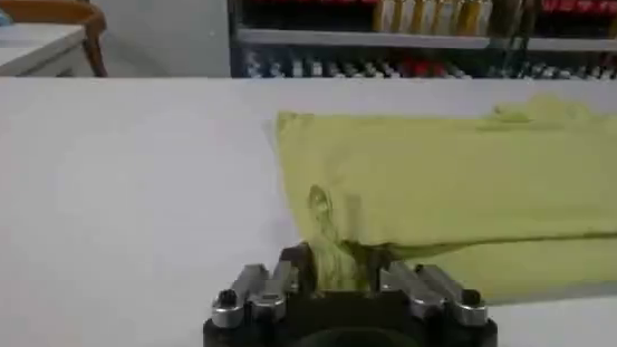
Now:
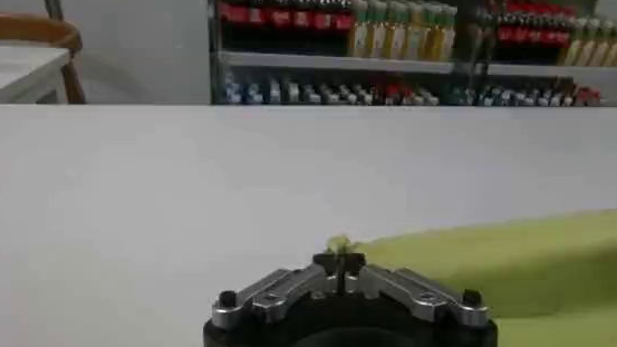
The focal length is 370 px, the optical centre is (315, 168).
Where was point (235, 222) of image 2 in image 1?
[227, 199]
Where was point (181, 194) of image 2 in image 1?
[172, 168]
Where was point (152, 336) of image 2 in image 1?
[109, 328]
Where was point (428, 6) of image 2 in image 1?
out of view
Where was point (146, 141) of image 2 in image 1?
[145, 113]
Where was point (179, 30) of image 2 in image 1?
[202, 10]
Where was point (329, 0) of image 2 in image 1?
out of view
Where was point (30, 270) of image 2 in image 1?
out of view
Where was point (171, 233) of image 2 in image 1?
[153, 210]
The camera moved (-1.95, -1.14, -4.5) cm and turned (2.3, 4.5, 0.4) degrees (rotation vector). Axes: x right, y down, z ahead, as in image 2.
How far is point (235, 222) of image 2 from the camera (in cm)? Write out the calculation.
Same point in image 1: (227, 199)
Lens distortion: small
With the camera's turn undone = (227, 199) rotated by (-2.3, -4.5, -0.4) degrees = (195, 216)
Shift in x = 195 − 235 = -40 px
Pixels from centre = 195 − 315 = -120 px
Depth = (focal length × move right − pixels from centre × move ahead) / shift = (370 × (-1.95) − (-120) × (-4.5)) / (-40) = (-721.5 − 540) / (-40) = -1261.5 / (-40) = 31.5 cm
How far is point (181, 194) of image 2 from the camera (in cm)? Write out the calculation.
Same point in image 1: (172, 168)
Lens distortion: small
With the camera's turn undone = (172, 168) rotated by (-2.3, -4.5, -0.4) degrees = (137, 184)
Shift in x = 137 − 181 = -44 px
Pixels from centre = 137 − 315 = -178 px
Depth = (focal length × move right − pixels from centre × move ahead) / shift = (370 × (-1.95) − (-178) × (-4.5)) / (-44) = (-721.5 − 801) / (-44) = -1522.5 / (-44) = 34.6 cm
